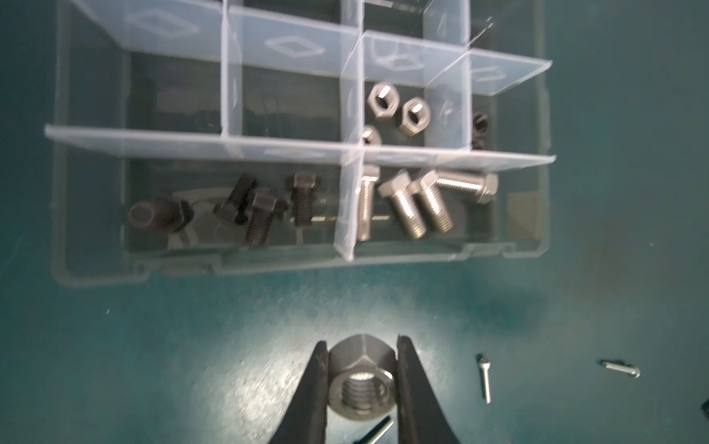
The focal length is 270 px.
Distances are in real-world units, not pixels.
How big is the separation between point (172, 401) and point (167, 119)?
0.174 m

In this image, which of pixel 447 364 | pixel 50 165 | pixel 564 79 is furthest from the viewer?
pixel 564 79

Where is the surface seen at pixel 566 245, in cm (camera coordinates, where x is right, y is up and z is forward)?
(21.0, -2.1, 26.2)

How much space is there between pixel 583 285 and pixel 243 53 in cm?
35.8

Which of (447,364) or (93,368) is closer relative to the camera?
(93,368)

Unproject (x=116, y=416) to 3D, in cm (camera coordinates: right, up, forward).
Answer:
(-15.0, -11.4, 17.5)

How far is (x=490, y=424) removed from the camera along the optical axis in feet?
0.798

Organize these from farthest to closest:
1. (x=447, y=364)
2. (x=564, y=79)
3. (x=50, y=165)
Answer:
(x=564, y=79) > (x=447, y=364) > (x=50, y=165)

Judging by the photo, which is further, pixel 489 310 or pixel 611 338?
pixel 611 338

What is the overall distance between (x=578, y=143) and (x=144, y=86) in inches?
14.89

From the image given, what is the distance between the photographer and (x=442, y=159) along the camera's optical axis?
18.0 cm

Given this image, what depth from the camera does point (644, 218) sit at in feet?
0.949

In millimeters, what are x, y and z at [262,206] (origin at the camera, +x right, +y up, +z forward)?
(-59, 10, 171)

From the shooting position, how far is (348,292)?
0.210 meters

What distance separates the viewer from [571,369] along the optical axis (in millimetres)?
265

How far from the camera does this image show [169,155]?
170mm

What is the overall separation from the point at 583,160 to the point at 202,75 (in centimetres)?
35.2

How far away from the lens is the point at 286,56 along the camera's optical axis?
0.572 ft

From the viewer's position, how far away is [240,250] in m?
0.186

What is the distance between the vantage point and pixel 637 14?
0.285m

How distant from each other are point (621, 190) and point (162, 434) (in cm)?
45.4

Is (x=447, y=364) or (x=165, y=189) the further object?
(x=447, y=364)

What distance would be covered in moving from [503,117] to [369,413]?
9.21 inches
